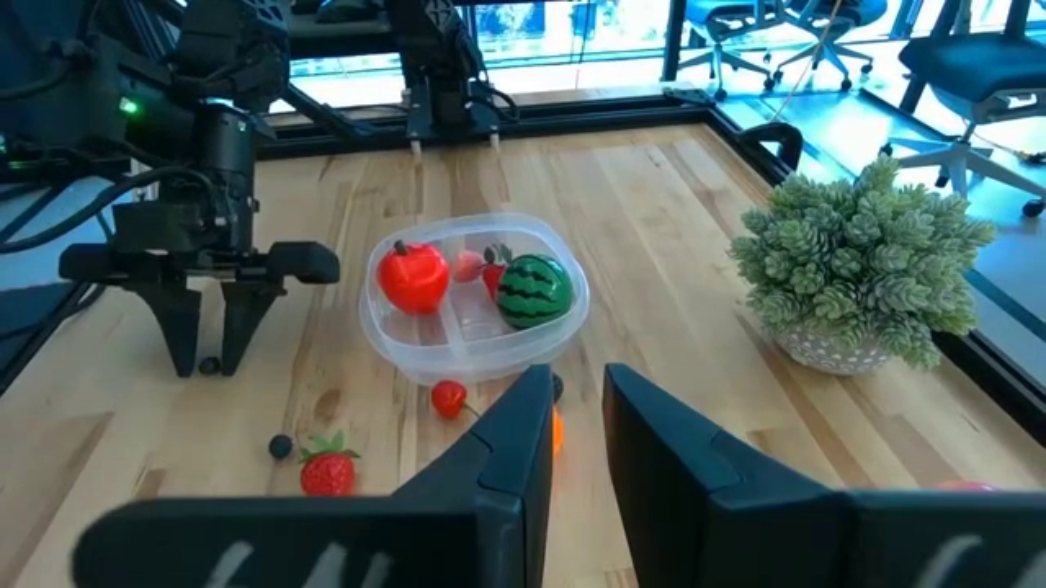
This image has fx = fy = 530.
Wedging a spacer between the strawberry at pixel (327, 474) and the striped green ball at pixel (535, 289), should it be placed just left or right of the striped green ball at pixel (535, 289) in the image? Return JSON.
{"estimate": "left"}
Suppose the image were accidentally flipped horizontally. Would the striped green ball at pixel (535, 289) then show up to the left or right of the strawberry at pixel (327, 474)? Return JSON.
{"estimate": "left"}
